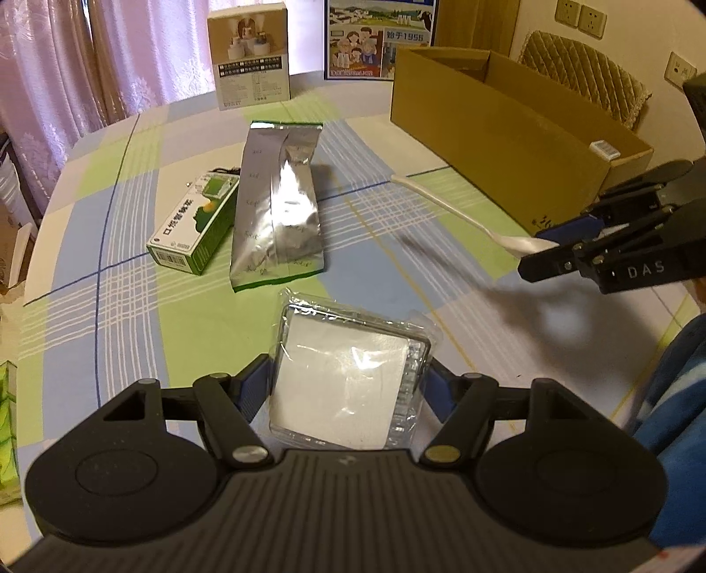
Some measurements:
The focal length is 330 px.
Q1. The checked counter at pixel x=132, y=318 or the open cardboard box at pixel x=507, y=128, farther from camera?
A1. That's the open cardboard box.

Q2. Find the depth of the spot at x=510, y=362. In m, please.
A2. That's 0.240 meters.

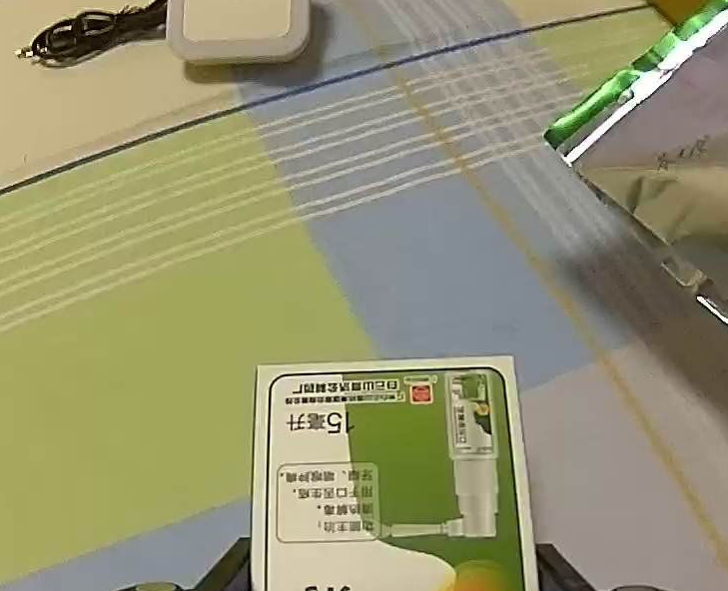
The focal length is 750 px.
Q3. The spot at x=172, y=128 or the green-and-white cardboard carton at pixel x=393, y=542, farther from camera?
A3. That's the spot at x=172, y=128.

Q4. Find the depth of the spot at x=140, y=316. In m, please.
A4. That's 0.263 meters.

